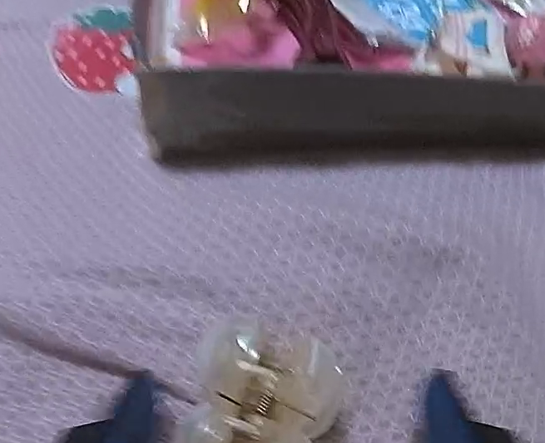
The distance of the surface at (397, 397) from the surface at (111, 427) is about 3.1 inches.
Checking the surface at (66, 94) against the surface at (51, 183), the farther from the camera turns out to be the surface at (66, 94).
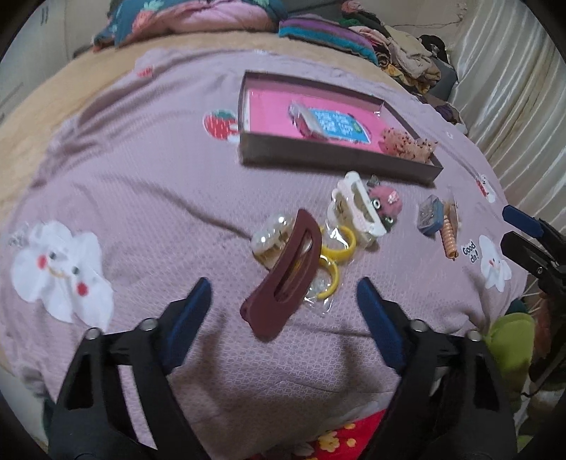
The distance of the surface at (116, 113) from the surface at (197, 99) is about 5.2 inches.
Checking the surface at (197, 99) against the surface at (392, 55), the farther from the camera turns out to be the surface at (392, 55).
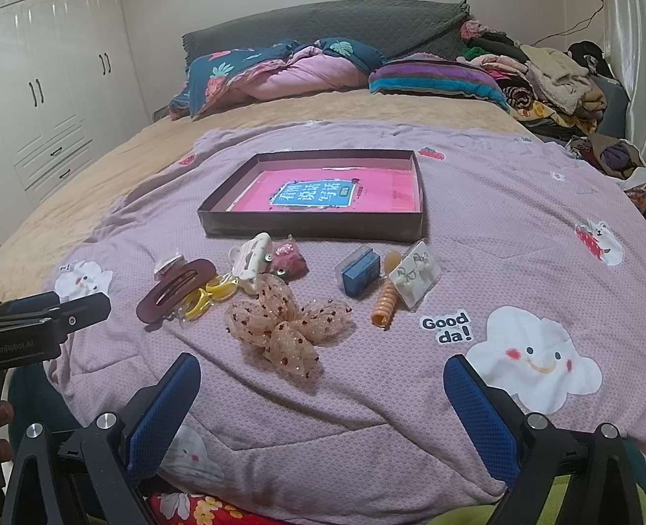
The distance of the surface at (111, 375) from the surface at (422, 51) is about 89.5 inches.
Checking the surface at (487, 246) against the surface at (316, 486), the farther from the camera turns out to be the surface at (487, 246).
